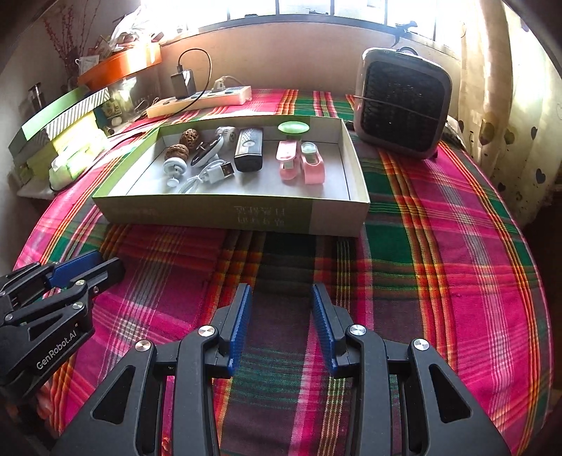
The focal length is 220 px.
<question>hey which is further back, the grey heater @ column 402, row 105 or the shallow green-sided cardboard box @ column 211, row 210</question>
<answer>Of the grey heater @ column 402, row 105 and the shallow green-sided cardboard box @ column 211, row 210, the one farther from the camera is the grey heater.</answer>
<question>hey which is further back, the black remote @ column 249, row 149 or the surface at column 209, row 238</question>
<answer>Of the black remote @ column 249, row 149 and the surface at column 209, row 238, the one farther from the camera is the black remote @ column 249, row 149.</answer>
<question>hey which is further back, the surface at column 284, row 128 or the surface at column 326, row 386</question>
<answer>Of the surface at column 284, row 128 and the surface at column 326, row 386, the one farther from the camera is the surface at column 284, row 128.</answer>
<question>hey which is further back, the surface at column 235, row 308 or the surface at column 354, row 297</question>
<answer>Of the surface at column 235, row 308 and the surface at column 354, row 297, the one farther from the camera is the surface at column 354, row 297.</answer>
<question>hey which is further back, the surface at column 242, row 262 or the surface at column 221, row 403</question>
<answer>Of the surface at column 242, row 262 and the surface at column 221, row 403, the one farther from the camera is the surface at column 242, row 262.</answer>
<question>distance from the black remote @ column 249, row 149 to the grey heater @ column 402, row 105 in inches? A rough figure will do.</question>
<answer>The Euclidean distance from the black remote @ column 249, row 149 to the grey heater @ column 402, row 105 measures 7 in.</answer>
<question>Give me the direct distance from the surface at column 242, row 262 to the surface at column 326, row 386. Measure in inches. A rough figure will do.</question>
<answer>The 3D distance between the surface at column 242, row 262 and the surface at column 326, row 386 comes to 4 in.</answer>
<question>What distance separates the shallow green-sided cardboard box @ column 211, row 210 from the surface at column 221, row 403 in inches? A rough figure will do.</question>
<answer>As the crow flies, the shallow green-sided cardboard box @ column 211, row 210 to the surface at column 221, row 403 is 5 in.</answer>
